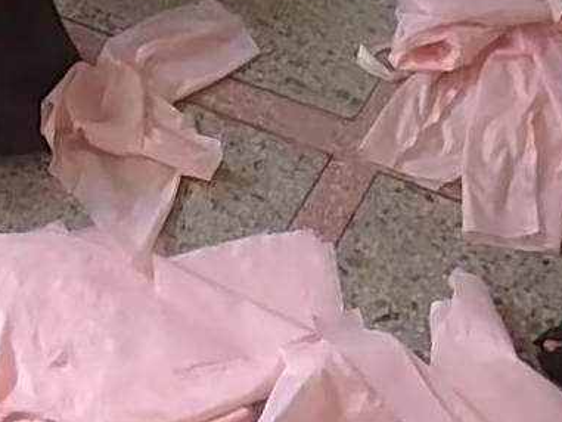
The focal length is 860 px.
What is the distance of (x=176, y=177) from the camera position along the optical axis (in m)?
1.119

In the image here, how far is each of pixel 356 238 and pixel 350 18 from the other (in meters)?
0.400

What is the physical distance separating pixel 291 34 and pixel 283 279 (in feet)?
1.416

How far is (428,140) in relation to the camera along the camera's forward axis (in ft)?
3.832

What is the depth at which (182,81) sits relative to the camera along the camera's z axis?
1226 millimetres

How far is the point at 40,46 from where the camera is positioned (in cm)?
114.1

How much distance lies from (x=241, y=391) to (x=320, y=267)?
0.650 feet

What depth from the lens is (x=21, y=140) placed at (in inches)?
45.92

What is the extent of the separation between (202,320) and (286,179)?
0.788 ft

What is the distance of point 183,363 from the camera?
96.1 centimetres

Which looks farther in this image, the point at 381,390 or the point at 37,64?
the point at 37,64

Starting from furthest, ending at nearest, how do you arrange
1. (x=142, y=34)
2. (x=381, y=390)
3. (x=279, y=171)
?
(x=142, y=34) > (x=279, y=171) > (x=381, y=390)

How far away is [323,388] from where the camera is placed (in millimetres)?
915

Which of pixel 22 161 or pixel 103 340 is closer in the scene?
pixel 103 340

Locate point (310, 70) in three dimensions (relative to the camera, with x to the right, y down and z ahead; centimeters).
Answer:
(4.3, -20.4, 125.6)

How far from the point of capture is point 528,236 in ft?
3.527

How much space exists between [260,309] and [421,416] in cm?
22.7

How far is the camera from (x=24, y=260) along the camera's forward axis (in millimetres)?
1058

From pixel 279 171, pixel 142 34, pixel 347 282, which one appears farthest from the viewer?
pixel 142 34

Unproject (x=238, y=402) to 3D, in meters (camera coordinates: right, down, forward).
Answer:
(-0.047, 0.209, 0.930)

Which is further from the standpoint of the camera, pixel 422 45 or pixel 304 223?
pixel 422 45

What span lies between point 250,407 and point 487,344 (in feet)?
0.865

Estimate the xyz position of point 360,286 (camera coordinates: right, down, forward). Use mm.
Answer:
(96, 92, 1038)
